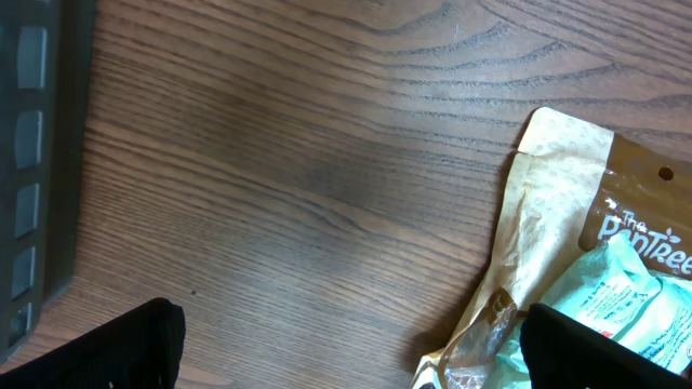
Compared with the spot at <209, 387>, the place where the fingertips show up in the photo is higher.
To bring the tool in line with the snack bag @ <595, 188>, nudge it right.
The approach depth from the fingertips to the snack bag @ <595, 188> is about 0.101 m.
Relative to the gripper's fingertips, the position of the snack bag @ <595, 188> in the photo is higher.
